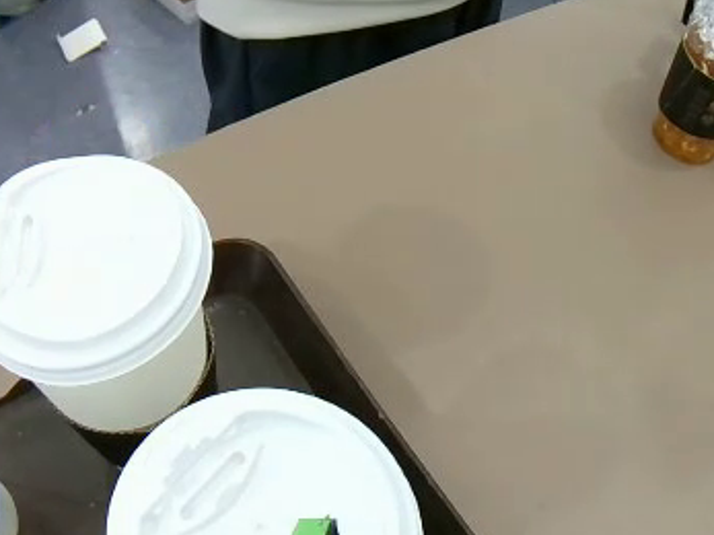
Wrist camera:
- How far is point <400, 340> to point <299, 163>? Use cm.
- around 14.3 centimetres
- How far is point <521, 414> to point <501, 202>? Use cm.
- around 14.7 centimetres
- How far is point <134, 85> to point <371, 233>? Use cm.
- around 143.9 centimetres
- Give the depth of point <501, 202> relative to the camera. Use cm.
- around 47.8 centimetres
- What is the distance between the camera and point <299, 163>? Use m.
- around 0.488 metres
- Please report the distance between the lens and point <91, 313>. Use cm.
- around 26.2 centimetres
